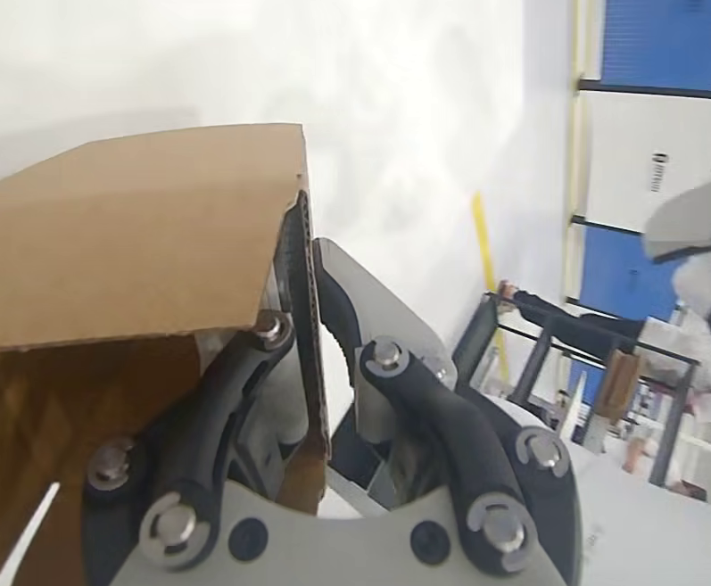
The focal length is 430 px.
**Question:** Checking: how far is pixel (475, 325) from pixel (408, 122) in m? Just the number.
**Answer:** 2.294

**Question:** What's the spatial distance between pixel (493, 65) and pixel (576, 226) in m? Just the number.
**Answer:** 3.778

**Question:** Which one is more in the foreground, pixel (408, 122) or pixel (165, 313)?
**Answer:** pixel (165, 313)

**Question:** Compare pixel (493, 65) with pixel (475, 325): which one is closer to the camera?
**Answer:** pixel (493, 65)

